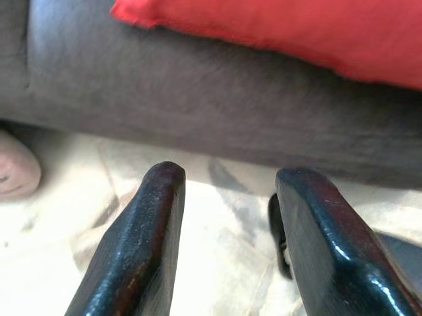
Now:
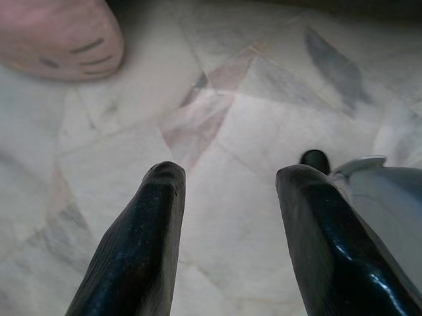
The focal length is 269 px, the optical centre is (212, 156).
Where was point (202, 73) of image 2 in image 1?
[115, 196]
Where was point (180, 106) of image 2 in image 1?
[92, 227]
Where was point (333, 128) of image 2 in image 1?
[234, 254]
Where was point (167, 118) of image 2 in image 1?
[79, 238]
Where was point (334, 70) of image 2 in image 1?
[235, 197]
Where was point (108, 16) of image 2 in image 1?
[14, 157]
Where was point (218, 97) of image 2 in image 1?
hidden
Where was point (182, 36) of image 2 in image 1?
[100, 160]
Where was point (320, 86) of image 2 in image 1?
[222, 213]
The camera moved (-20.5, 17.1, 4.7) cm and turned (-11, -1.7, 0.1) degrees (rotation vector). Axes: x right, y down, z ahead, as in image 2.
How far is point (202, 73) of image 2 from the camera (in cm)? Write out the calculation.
In image 1: (115, 196)
Lens distortion: small
Without the rotation = (115, 196) rotated by (11, 1.7, -0.1) degrees = (125, 144)
Disparity in x = 125 - 202 = -77 px
Pixels from centre = 125 - 212 = -87 px
Depth = (focal length * move right - pixels from centre * move ahead) / disparity = (269 * (-20.5) - (-87) * 4.7) / (-77) = (-5514.5 - (-408.9)) / (-77) = -5105.6 / (-77) = 66.3 cm
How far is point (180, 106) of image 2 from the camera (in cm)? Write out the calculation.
In image 1: (92, 227)
Lens distortion: small
Without the rotation = (92, 227) rotated by (11, 1.7, -0.1) degrees = (105, 173)
Disparity in x = 105 - 180 = -75 px
Pixels from centre = 105 - 212 = -107 px
Depth = (focal length * move right - pixels from centre * move ahead) / disparity = (269 * (-20.5) - (-107) * 4.7) / (-75) = (-5514.5 - (-502.9)) / (-75) = -5011.6 / (-75) = 66.8 cm
